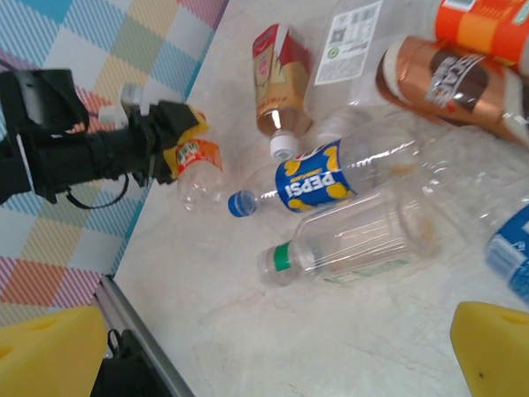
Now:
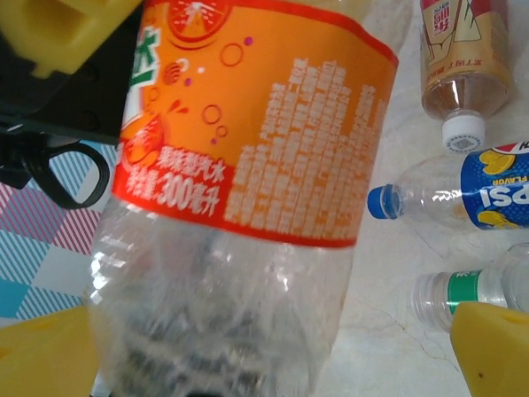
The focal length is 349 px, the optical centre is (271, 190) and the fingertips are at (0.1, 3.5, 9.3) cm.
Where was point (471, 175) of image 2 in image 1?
[280, 176]
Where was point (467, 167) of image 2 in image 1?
[278, 171]
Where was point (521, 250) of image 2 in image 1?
[304, 221]
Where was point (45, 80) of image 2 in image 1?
out of view
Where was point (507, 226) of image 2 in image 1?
[306, 207]
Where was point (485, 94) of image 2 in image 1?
[293, 119]
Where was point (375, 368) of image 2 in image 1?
[248, 328]
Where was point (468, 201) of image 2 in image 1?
[281, 194]
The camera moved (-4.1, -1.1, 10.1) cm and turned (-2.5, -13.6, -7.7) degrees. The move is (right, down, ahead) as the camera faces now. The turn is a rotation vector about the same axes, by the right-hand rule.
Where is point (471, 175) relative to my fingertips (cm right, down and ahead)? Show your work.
Match in image 1: (280, 176)
Lens distortion: small
Corrected for the turn = (280, 176) rotated by (2.5, 13.6, 7.7) degrees = (368, 167)
Parallax in x = 368 - 471 = -103 px
Pixels from centre = 368 - 271 = 97 px
Depth = (focal length · move right - pixels from centre · move ahead) / parallax = (349 · (-4.1) - 97 · 10.1) / (-103) = (-1430.9 - 979.7) / (-103) = -2410.6 / (-103) = 23.4 cm
Right of the camera ≈ 13.6 cm
Down from the camera ≈ -1.1 cm
Offset = (right, down, depth) - fingertips = (13.6, -1.1, 23.4) - (0.1, 3.5, 9.3) = (13.5, -4.6, 14.1) cm
Would closing now pinch that exact spot? no
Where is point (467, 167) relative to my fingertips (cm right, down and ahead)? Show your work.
Match in image 1: (278, 171)
Lens distortion: small
Corrected for the turn = (278, 171) rotated by (2.5, 13.6, 7.7) degrees = (366, 162)
Parallax in x = 366 - 467 = -101 px
Pixels from centre = 366 - 271 = 95 px
Depth = (focal length · move right - pixels from centre · move ahead) / parallax = (349 · (-4.1) - 95 · 10.1) / (-101) = (-1430.9 - 959.5) / (-101) = -2390.4 / (-101) = 23.7 cm
Right of the camera = (x - centre x) · depth / focal length = (467 - 271) · 23.7 / 349 = 13.3 cm
Down from the camera = (y - centre y) · depth / focal length = (167 - 190) · 23.7 / 349 = -1.6 cm
Offset = (right, down, depth) - fingertips = (13.3, -1.6, 23.7) - (0.1, 3.5, 9.3) = (13.2, -5.1, 14.4) cm
Would closing now pinch that exact spot? no
